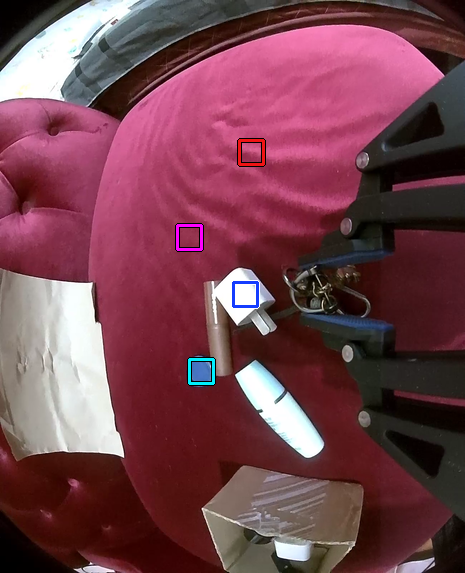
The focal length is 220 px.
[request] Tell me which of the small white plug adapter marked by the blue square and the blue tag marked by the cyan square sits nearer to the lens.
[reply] the small white plug adapter
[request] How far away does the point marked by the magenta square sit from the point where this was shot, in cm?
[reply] about 19.4 cm
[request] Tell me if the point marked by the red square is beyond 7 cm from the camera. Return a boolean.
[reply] true
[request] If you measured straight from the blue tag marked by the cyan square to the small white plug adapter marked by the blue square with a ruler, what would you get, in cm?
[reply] about 8.7 cm
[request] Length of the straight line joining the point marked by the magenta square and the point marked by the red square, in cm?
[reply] about 9.9 cm
